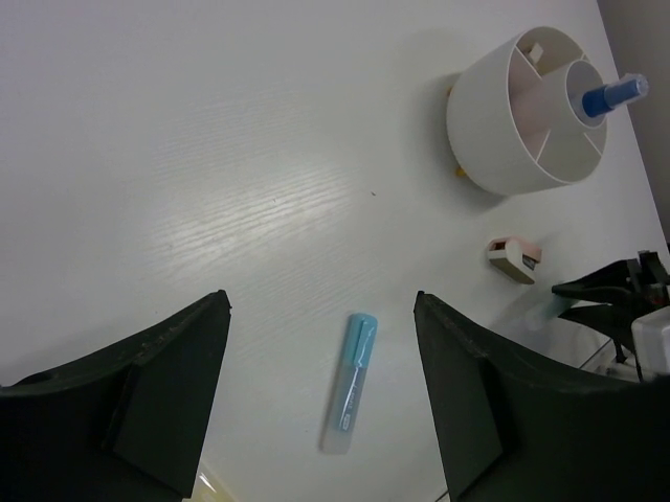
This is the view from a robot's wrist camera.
<question>Guess how far the spot at 410,231 is from the lens.
A. 0.11m
B. 0.06m
C. 0.40m
D. 0.21m</question>
<answer>C</answer>
<question>Quick one: depth of the spot at 254,221?
A. 0.54m
B. 0.33m
C. 0.20m</question>
<answer>B</answer>
<question>how much farther is the spot at 565,310 compared to the spot at 511,163
A. 0.09m
B. 0.18m</question>
<answer>A</answer>
<question>At what distance from the camera does the spot at 186,253 appear?
A. 0.30m
B. 0.45m
C. 0.67m
D. 0.21m</question>
<answer>A</answer>
<question>Roughly how far is the spot at 254,221 from the spot at 91,67 in the actual scene?
A. 0.08m
B. 0.02m
C. 0.16m
D. 0.04m</question>
<answer>C</answer>
<question>Which is farther from the spot the photo was taken from, the spot at 254,32 or the spot at 91,67?
A. the spot at 91,67
B. the spot at 254,32</question>
<answer>B</answer>
<question>The spot at 565,310 to the spot at 410,231, how far?
A. 0.13m
B. 0.21m
C. 0.60m
D. 0.36m</question>
<answer>B</answer>
<question>How far are the spot at 254,32 and the spot at 511,163 from each other?
A. 0.07m
B. 0.11m
C. 0.17m
D. 0.25m</question>
<answer>D</answer>
